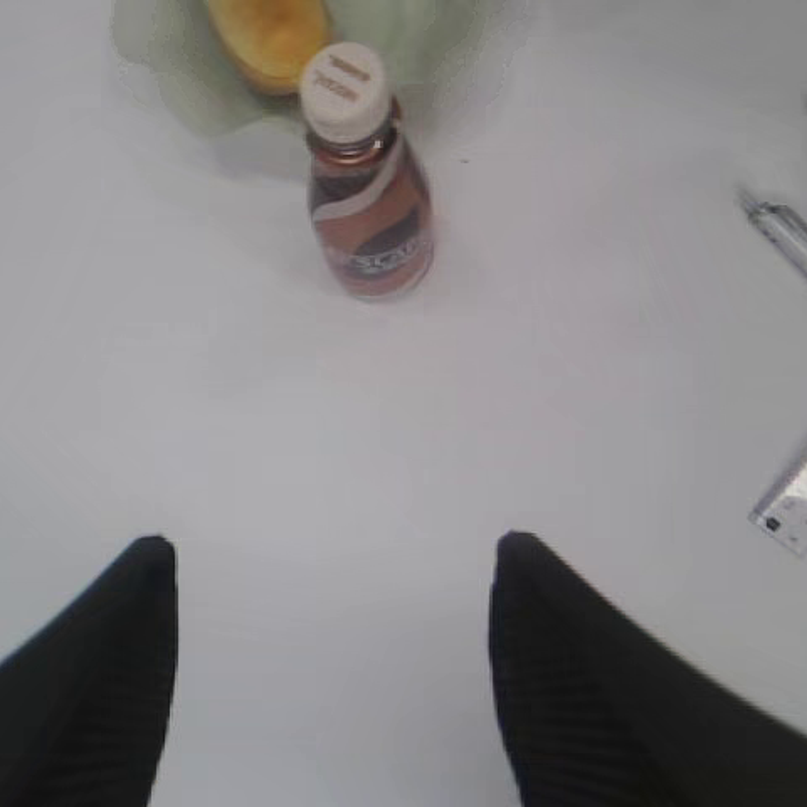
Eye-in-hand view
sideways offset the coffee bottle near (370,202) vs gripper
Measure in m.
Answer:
right 0.018 m
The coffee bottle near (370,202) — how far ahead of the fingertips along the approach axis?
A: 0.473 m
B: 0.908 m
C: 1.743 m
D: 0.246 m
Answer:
D
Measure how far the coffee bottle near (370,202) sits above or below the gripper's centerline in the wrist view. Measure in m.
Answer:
up 0.016 m
